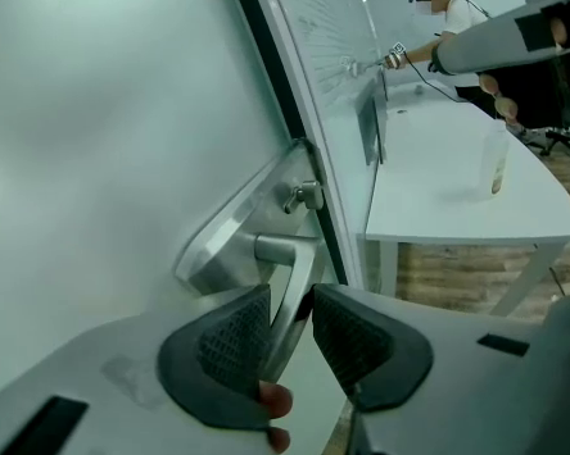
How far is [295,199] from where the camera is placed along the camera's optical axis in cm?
16.9

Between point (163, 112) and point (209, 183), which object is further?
point (209, 183)

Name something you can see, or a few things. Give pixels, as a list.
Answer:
- handle (281, 248)

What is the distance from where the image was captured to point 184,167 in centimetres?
11.4

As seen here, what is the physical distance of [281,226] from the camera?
16.1 cm

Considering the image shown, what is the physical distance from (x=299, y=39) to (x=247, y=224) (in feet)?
0.68

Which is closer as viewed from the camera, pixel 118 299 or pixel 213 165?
pixel 118 299

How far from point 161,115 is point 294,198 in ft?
0.39

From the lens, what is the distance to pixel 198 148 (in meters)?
0.12

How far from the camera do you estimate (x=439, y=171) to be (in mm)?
494

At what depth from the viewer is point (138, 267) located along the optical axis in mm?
97

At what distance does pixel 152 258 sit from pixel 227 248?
5.0 cm

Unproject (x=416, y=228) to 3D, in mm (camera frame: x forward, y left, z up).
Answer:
(396, -298, -12)

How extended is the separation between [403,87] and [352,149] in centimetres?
180.3

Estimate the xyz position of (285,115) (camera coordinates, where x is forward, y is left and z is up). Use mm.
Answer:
(191, -1, 123)

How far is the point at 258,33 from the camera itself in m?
0.13

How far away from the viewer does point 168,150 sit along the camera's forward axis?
0.10m

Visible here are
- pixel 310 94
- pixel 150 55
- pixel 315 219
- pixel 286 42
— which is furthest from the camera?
pixel 315 219
